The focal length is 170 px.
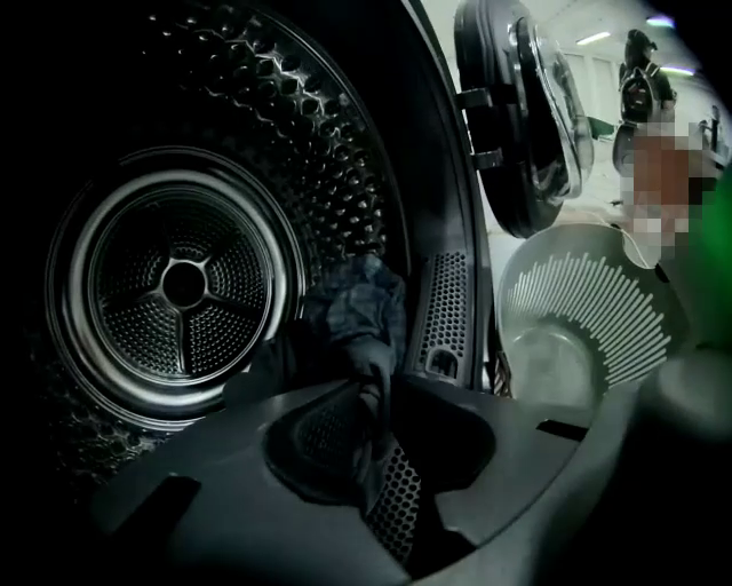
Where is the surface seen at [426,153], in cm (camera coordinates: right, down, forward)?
(5.8, -14.5, 14.9)

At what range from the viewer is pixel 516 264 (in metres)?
0.216

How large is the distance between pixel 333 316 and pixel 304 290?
224mm

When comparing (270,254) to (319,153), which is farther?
(270,254)

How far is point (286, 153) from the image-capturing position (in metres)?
0.279

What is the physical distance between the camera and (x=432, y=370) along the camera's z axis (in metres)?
0.136

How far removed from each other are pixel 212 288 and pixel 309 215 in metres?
0.284

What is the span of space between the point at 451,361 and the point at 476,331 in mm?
45

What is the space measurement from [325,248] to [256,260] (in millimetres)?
182

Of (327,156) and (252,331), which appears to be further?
(252,331)

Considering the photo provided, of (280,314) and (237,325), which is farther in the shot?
(280,314)

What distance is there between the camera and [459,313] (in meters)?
0.166

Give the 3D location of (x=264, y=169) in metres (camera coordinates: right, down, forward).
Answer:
(-0.252, -0.291, 0.324)

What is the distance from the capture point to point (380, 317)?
0.802 feet

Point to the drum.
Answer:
(184, 286)

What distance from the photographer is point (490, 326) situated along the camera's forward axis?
0.162 meters

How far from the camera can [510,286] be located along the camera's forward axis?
0.765 feet

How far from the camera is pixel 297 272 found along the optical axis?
1.514 feet
